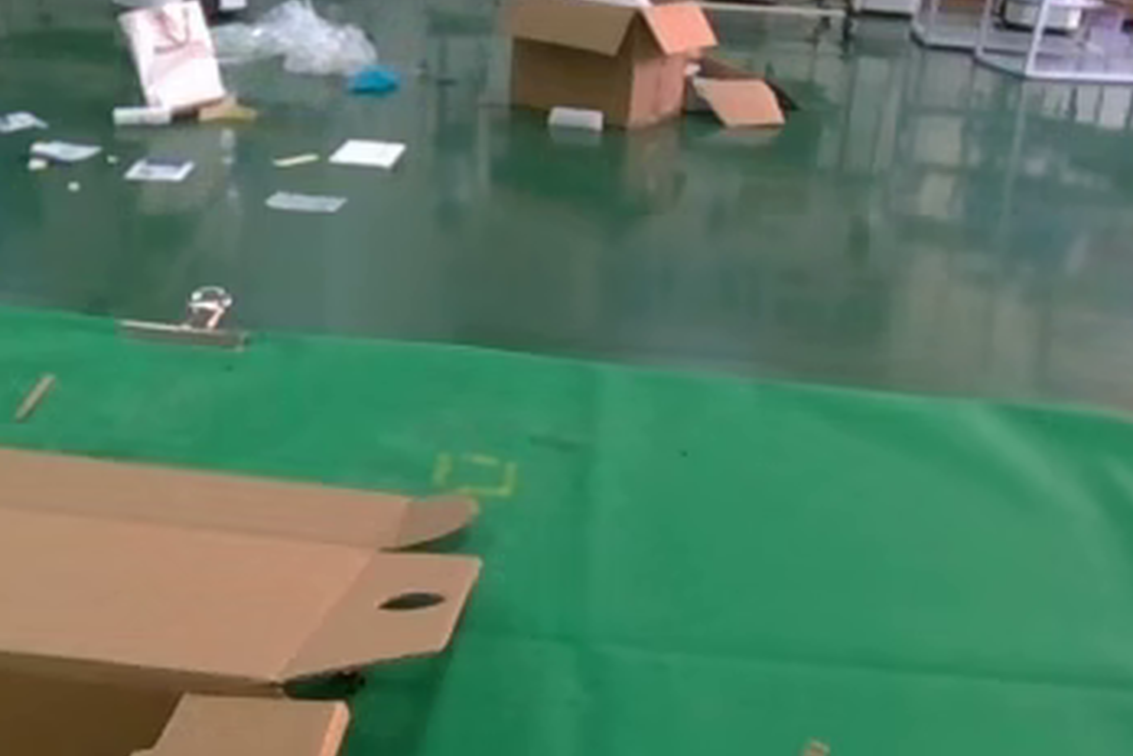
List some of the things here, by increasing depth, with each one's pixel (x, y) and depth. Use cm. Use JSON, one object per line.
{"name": "metal binder clip", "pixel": [209, 307], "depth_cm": 78.0}
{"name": "small cardboard scrap", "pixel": [174, 53], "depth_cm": 389.1}
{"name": "clear plastic bag", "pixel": [294, 34], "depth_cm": 480.6}

